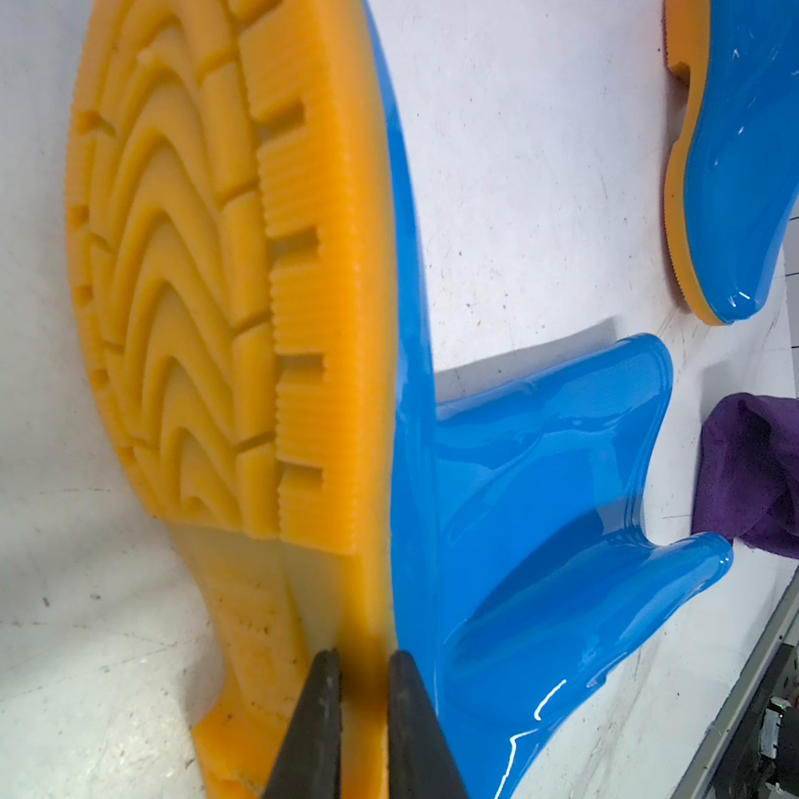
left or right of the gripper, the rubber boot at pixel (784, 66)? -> right
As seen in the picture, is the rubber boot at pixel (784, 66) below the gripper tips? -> no
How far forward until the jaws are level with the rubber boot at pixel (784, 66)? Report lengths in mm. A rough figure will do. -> 272
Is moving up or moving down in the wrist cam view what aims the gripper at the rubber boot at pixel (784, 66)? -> up
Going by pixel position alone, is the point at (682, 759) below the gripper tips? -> yes
